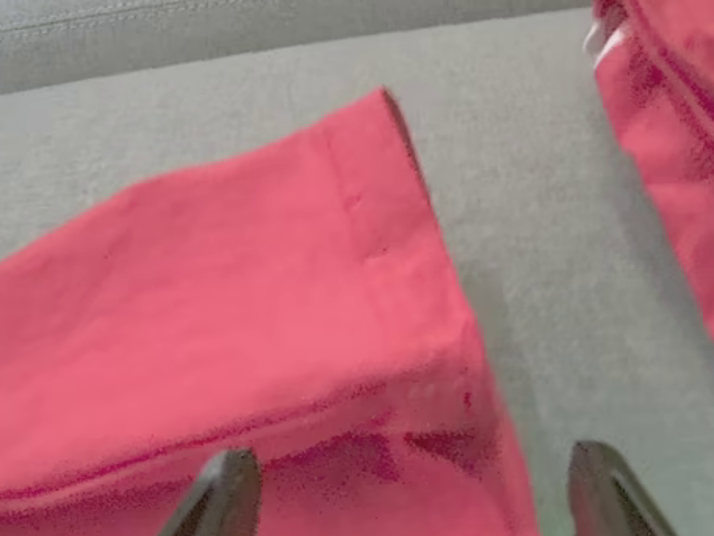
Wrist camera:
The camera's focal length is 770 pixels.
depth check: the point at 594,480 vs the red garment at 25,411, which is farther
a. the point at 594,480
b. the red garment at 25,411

b.

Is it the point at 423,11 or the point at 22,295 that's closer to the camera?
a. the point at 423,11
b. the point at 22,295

b.

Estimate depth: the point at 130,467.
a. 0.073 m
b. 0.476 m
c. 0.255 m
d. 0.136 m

d.

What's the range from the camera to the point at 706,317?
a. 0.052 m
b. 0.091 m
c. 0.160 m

c.

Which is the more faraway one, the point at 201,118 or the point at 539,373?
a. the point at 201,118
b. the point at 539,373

a.

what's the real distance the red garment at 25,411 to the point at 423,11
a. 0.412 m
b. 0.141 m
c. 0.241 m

a.

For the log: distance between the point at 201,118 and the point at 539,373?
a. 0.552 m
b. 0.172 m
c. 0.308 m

b.

